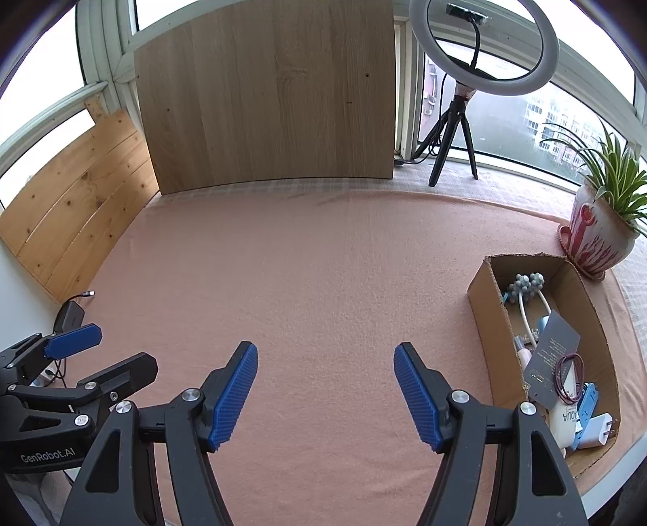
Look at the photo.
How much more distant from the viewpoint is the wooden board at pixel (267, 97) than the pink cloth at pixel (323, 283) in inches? 2.3 in.
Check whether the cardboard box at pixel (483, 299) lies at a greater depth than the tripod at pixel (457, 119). No.
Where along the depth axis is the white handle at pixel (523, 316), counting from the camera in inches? 8.1 in.
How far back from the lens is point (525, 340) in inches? 8.4 in.
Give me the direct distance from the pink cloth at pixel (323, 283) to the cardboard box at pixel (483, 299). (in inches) 7.3 in.
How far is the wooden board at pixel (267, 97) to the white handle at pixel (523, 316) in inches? 20.1 in.
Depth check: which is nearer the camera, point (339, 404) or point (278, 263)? Point (339, 404).
